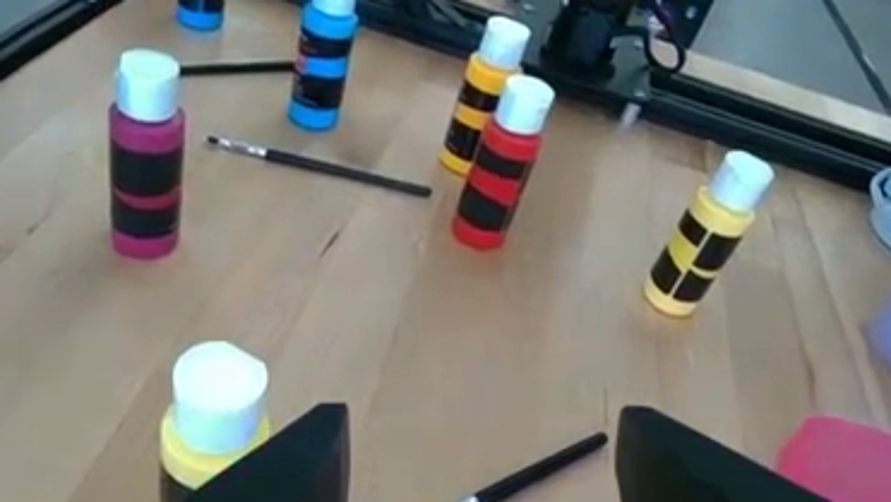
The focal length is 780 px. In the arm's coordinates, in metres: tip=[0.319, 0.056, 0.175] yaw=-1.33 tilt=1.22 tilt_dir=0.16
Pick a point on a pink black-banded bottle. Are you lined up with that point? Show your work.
Pink black-banded bottle: pixel (147, 152)
Where the gripper would land if lowered straight down: below the image
Gap right in the image: about -0.110 m
Gap up in the image: about 0.241 m
Image right, in the arm's axes = (cos(yaw), sin(yaw)) = (cos(-1.33), sin(-1.33)) = (0.238, -0.971)
Image up, in the arm's axes = (-sin(yaw), cos(yaw)) = (0.971, 0.238)
Move = gap right * image right + gap up * image up = -0.110 * (0.238, -0.971) + 0.241 * (0.971, 0.238) = (0.208, 0.164) m
New position = tip + move = (0.319, 0.056) + (0.208, 0.164) = (0.527, 0.220) m
Length of the move = sqrt(0.208^2 + 0.164^2) = 0.265 m
Lined up (within 0.02 m)? 0.265 >= 0.02, so no
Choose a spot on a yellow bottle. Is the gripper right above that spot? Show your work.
Yellow bottle: pixel (214, 414)
Where the gripper would land if lowered straight down: below the image
Gap right in the image: about -0.049 m
Gap up in the image: about 0.077 m
Image right, in the arm's axes = (cos(yaw), sin(yaw)) = (cos(-1.33), sin(-1.33)) = (0.238, -0.971)
Image up, in the arm's axes = (-sin(yaw), cos(yaw)) = (0.971, 0.238)
Move = gap right * image right + gap up * image up = -0.049 * (0.238, -0.971) + 0.077 * (0.971, 0.238) = (0.063, 0.066) m
New position = tip + move = (0.319, 0.056) + (0.063, 0.066) = (0.382, 0.122) m
Length of the move = sqrt(0.063^2 + 0.066^2) = 0.091 m
Lined up (within 0.02 m)? 0.091 >= 0.02, so no
